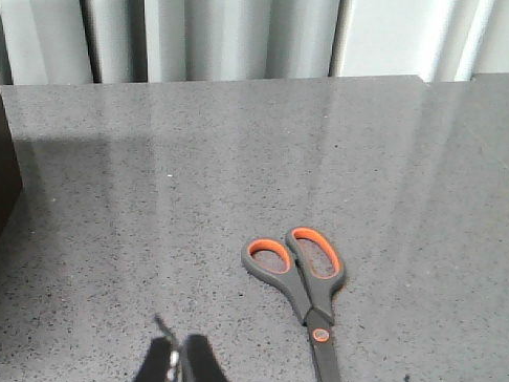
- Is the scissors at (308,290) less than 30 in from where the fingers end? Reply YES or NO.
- YES
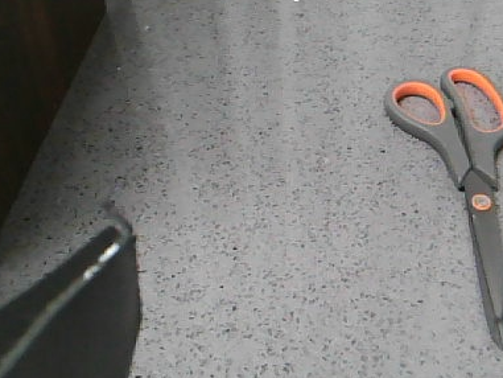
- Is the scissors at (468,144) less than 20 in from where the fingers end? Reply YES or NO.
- YES
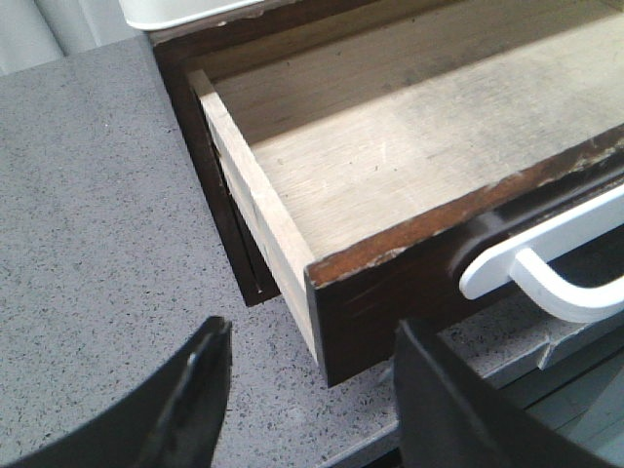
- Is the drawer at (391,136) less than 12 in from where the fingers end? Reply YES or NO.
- YES
